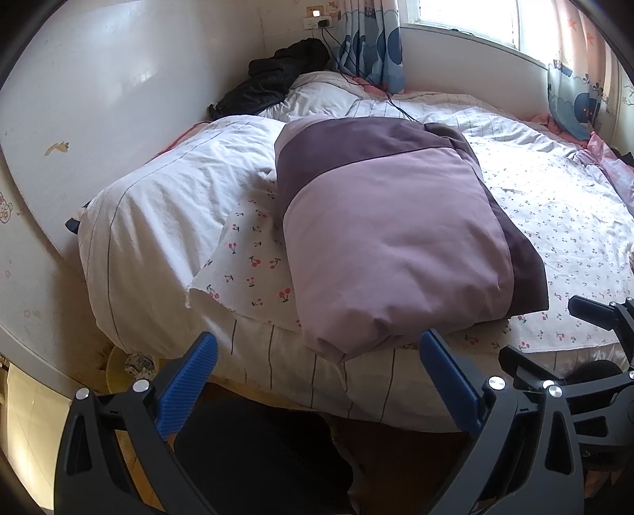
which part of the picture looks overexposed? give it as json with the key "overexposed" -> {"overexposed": "window"}
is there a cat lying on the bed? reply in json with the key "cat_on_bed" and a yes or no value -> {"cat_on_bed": "no"}
Tell me the distance from the camera to the black garment located at x=277, y=79. (Unit: inches) -> 27 inches.
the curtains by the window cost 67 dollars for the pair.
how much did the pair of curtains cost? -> the pair cost 67 dollars.
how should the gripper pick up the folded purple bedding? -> pinch a thick fold firmly, lift slowly
